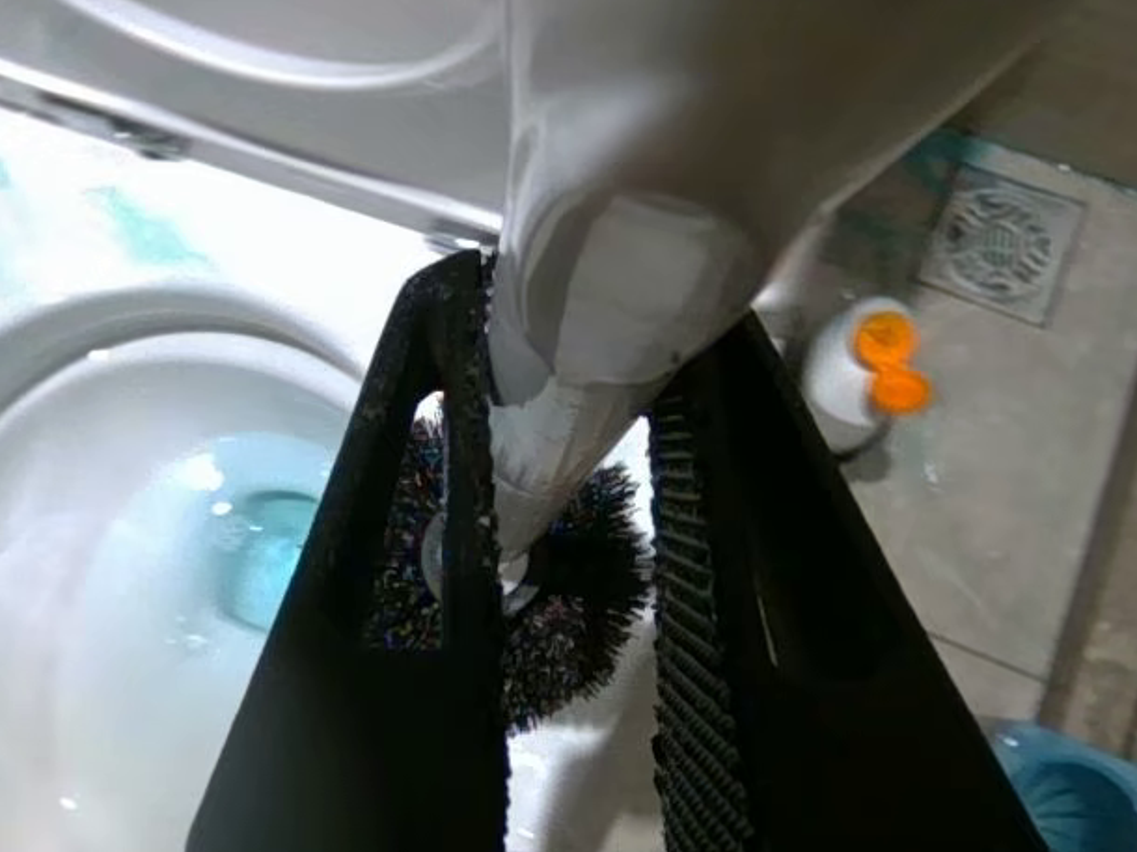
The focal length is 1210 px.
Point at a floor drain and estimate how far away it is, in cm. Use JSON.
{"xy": [1003, 237], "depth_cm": 88.7}
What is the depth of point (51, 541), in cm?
61.8
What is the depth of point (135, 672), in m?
0.63
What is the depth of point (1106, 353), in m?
0.85
